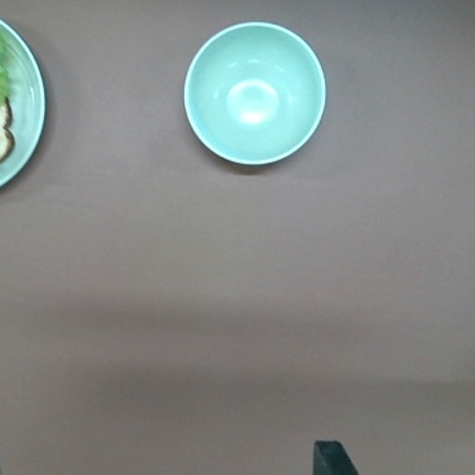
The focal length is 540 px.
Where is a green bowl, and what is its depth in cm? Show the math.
Location: (256, 79)
Edge pixels: (255, 22), (255, 164)
Size in the image = 164 - 22 = 142 px
Real size ≈ 13.9 cm
Depth = focal length * real size / size in the image = 540 * 13.9 / 142 = 52.9 cm
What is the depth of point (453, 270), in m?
0.570
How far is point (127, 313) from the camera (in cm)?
58.4
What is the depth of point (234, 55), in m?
0.538
